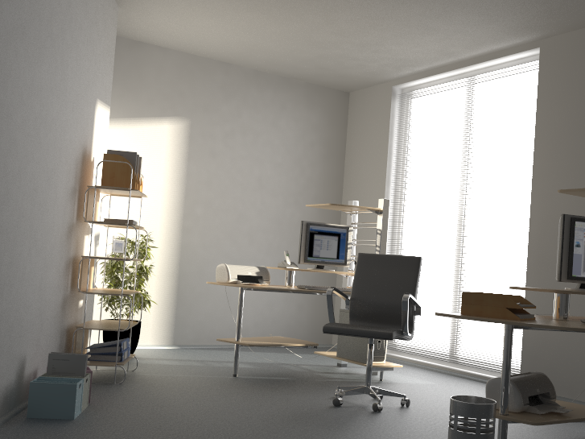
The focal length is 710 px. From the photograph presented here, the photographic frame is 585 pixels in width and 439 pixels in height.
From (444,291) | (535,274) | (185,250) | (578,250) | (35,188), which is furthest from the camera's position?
(185,250)

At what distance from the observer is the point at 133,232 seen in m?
7.07

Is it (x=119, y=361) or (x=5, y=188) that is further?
(x=119, y=361)

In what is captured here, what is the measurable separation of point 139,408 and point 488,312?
7.13 ft

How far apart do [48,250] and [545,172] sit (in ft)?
12.8

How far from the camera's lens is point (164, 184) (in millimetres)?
7244

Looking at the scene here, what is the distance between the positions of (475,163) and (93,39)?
3609mm

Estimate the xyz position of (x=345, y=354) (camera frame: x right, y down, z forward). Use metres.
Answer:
(0.46, 1.18, 6.17)

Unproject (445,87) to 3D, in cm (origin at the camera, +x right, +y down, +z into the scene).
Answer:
(154, -133, 714)

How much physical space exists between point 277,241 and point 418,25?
2948mm

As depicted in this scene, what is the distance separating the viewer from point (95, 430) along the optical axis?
3722 millimetres

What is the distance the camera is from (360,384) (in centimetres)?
568

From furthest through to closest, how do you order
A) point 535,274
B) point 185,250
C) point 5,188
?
point 185,250 → point 535,274 → point 5,188

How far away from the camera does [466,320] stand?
6710 millimetres

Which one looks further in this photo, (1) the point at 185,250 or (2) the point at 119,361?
(1) the point at 185,250

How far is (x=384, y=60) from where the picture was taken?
702 cm

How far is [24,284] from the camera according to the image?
4.06 metres

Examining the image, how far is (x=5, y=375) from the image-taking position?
12.6ft

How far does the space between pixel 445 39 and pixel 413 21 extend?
506 millimetres

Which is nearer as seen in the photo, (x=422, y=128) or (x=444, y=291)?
(x=444, y=291)

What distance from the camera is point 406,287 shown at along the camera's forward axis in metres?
5.04

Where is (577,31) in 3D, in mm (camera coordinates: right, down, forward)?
(2319, -1528, 5720)

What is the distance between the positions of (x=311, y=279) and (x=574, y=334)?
3340mm
